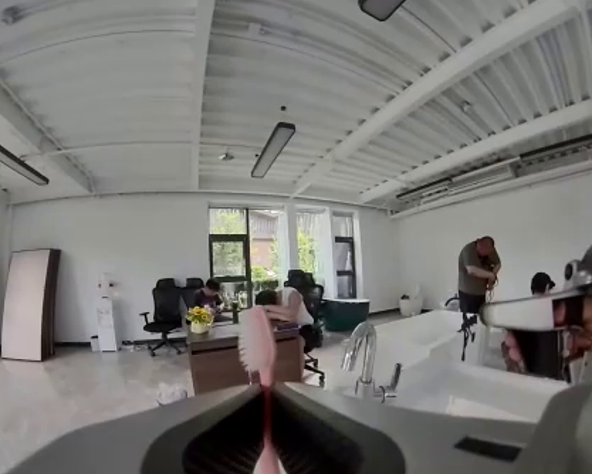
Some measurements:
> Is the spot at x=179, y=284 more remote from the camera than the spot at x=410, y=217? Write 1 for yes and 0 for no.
0
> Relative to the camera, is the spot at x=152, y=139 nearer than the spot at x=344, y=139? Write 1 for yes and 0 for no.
1
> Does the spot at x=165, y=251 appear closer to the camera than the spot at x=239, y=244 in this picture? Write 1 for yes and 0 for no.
1
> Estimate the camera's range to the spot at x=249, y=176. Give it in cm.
About 351 cm from the camera.
